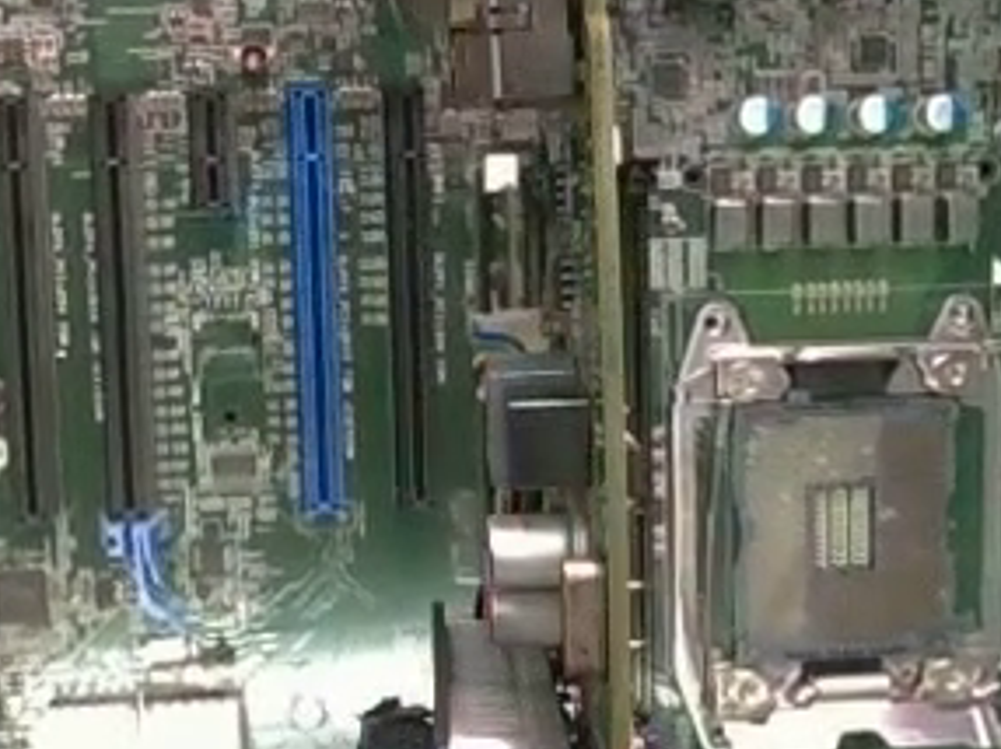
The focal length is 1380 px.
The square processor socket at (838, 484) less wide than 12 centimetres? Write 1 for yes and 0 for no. 1
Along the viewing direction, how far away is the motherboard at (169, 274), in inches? Approximately 11.7 inches
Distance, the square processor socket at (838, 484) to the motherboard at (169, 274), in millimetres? Approximately 155 millimetres
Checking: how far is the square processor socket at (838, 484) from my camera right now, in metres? Approximately 0.309 metres
